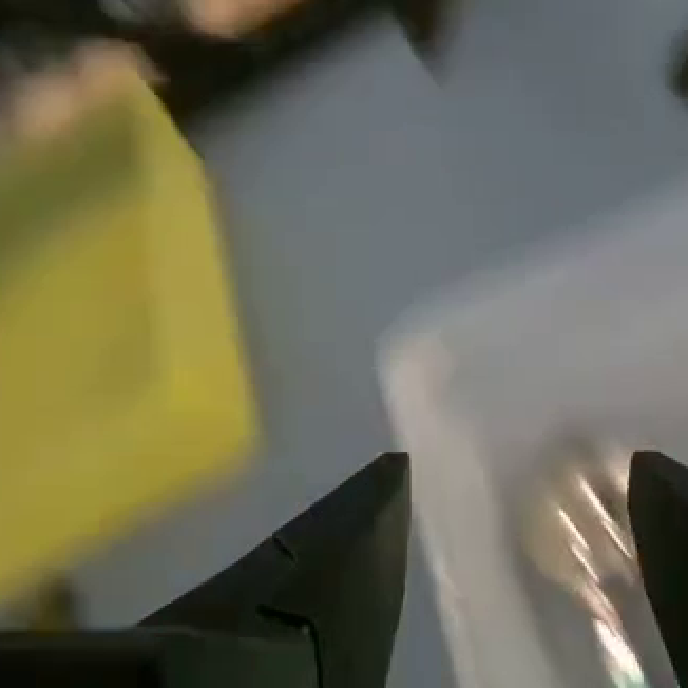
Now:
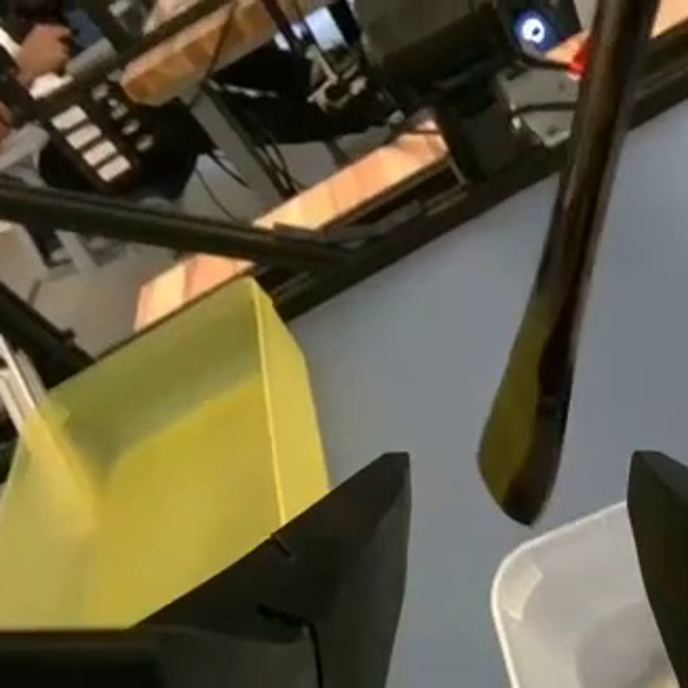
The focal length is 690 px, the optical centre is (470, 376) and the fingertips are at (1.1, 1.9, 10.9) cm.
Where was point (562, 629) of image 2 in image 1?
[467, 421]
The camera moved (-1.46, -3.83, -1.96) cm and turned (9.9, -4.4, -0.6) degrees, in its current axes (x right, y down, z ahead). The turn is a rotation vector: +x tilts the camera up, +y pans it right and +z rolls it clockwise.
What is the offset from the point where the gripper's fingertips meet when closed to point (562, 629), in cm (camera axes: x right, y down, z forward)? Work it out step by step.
Same point in image 1: (467, 421)
Lens distortion: small
With the camera's turn undone = (467, 421) rotated by (-9.9, 4.4, 0.6) degrees = (520, 544)
Parallax in y = 544 − 629 = -85 px
Pixels from centre = 544 − 376 = 168 px
Depth = (focal length × move down − pixels from centre × move ahead) ÷ parallax = (690 × (-3.83) − 168 × (-1.96)) ÷ (-85) = (-2642.7 − (-329.28)) ÷ (-85) = -2313.42 ÷ (-85) = 27.2 cm
Right of the camera = (x − centre x) × depth ÷ focal length = (562 − 470) × 27.2 ÷ 690 = 3.6 cm
Down from the camera = (y − centre y) × depth ÷ focal length = (629 − 376) × 27.2 ÷ 690 = 10.0 cm
Offset = (right, down, depth) − fingertips = (3.6, 10.0, 27.2) − (1.1, 1.9, 10.9) = (2.5, 8.1, 16.3) cm
Between the fingers? no
